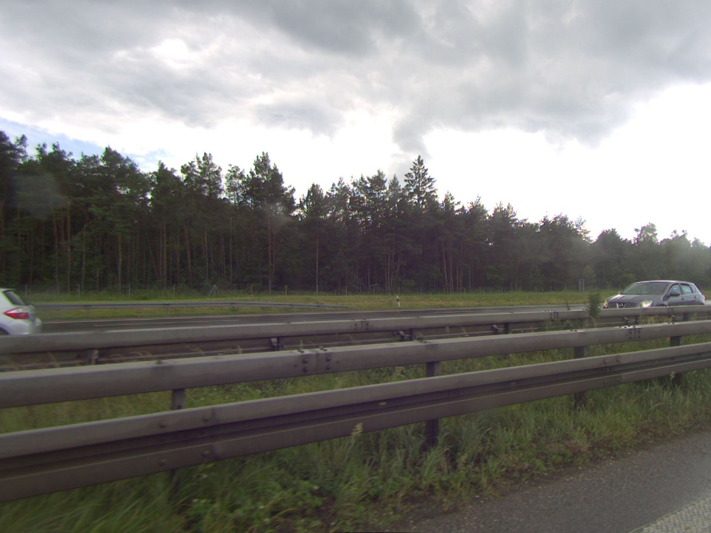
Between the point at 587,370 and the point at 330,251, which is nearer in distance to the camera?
the point at 587,370

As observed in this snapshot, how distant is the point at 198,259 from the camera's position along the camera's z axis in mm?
46942

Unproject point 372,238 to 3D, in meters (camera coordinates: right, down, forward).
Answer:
(2.33, -3.54, 58.32)

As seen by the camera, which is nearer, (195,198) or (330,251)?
(195,198)

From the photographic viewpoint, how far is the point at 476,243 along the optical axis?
61285 millimetres

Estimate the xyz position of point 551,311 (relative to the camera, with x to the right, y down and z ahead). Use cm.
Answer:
(352, 77, 769)

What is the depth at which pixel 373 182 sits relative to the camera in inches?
2198

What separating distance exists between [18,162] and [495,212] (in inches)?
2308

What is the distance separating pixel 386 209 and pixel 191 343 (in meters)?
49.9

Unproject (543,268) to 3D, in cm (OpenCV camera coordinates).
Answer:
(3411, 38, 7788)

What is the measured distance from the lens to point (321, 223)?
2012 inches

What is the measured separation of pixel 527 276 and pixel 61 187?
61530mm

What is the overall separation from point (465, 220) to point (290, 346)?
198ft

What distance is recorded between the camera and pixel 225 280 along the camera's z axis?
1833 inches

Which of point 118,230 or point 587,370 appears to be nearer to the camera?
point 587,370

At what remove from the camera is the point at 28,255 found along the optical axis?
133 feet

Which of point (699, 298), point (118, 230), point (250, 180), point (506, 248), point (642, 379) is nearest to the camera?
point (642, 379)

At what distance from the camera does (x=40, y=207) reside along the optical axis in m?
38.7

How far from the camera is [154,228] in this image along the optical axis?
157ft

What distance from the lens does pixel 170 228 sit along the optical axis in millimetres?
45913

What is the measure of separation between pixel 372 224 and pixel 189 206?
23.6 metres

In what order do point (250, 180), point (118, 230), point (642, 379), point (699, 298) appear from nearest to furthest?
1. point (642, 379)
2. point (699, 298)
3. point (118, 230)
4. point (250, 180)

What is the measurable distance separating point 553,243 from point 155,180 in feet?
211
